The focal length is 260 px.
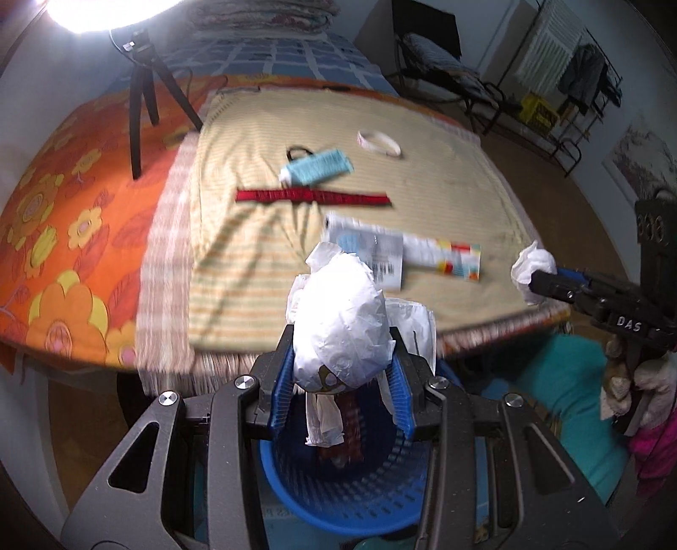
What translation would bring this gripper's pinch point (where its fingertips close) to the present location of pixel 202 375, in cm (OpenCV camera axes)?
(-11.5, 5.6, 5.4)

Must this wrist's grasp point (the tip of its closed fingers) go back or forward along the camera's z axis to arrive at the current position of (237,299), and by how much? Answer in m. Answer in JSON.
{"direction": "forward", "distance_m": 0.090}

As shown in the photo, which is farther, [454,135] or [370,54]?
[370,54]

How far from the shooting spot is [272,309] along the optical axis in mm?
226

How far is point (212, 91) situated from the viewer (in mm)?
395

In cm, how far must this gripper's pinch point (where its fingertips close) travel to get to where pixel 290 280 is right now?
12.3

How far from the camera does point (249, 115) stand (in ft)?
1.184

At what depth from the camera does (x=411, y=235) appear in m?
0.312

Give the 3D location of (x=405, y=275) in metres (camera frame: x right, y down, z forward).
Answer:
(0.072, 0.008, 0.281)

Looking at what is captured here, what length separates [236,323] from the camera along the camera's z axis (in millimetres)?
210

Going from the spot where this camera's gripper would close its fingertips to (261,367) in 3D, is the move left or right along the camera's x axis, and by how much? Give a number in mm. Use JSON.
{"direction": "left", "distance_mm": 28}

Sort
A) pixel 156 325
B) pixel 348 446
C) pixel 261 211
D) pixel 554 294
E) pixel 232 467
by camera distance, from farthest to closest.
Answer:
pixel 348 446 > pixel 261 211 > pixel 156 325 > pixel 554 294 > pixel 232 467

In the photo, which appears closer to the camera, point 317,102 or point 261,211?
point 261,211

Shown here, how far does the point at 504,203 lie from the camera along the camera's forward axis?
44.5 centimetres

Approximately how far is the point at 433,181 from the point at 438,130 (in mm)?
229

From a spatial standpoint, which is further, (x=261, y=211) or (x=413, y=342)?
(x=261, y=211)

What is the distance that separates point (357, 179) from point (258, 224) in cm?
15.5

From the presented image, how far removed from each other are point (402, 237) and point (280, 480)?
290 millimetres

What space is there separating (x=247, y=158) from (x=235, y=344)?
9.31 inches

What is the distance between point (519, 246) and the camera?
371 mm

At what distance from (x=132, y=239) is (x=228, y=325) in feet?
0.530

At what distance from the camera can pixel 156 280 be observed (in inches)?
8.24

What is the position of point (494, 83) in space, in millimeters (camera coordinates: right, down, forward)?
(1365, -1618, 1559)

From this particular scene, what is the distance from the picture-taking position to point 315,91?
0.440 meters

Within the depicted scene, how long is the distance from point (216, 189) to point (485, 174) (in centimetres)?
51.5

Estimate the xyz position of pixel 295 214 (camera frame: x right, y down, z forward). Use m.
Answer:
(-0.048, -0.058, 0.279)

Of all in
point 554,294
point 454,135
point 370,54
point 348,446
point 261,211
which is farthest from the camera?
point 370,54
